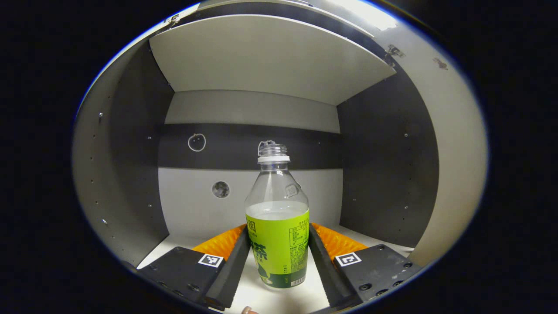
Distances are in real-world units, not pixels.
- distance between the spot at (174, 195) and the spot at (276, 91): 405 mm
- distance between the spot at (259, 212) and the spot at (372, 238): 349 mm
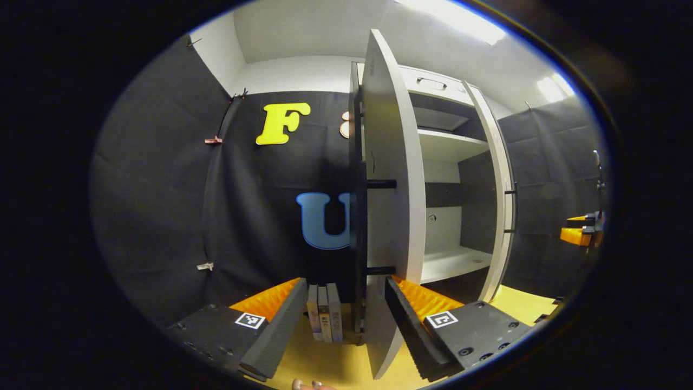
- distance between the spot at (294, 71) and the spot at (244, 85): 369 mm
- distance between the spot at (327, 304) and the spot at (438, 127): 919 mm
